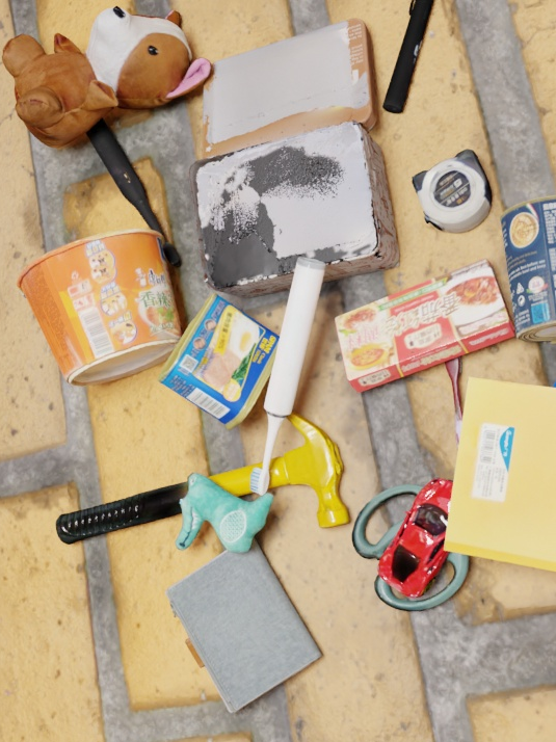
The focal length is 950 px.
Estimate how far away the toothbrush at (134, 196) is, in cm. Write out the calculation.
Edge pixels: (94, 124), (180, 265)
Actual span parallel to the image plane ≈ 17.4 cm
Span in the image = sqrt((180 - 94)^2 + (265 - 124)^2) = 165 px
Distance from the camera = focal length * actual span / span in the image = 950 * 17.4 / 165 = 100.2 cm
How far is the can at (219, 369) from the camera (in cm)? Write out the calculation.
Edge pixels: (255, 319), (196, 406)
Actual span parallel to the image plane ≈ 9.8 cm
Span in the image = sqrt((255 - 196)^2 + (406 - 319)^2) = 105 px
Distance from the camera = focal length * actual span / span in the image = 950 * 9.8 / 105 = 88.7 cm
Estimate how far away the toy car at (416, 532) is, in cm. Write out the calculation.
Edge pixels: (451, 480), (392, 586)
Actual span parallel to the image plane ≈ 10.4 cm
Span in the image = sqrt((451 - 392)^2 + (586 - 480)^2) = 121 px
Distance from the camera = focal length * actual span / span in the image = 950 * 10.4 / 121 = 81.7 cm
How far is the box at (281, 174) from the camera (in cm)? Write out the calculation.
Edge pixels: (297, 35), (329, 278)
Actual span parallel to the image plane ≈ 23.7 cm
Span in the image = sqrt((329 - 297)^2 + (278 - 35)^2) = 245 px
Distance from the camera = focal length * actual span / span in the image = 950 * 23.7 / 245 = 91.9 cm
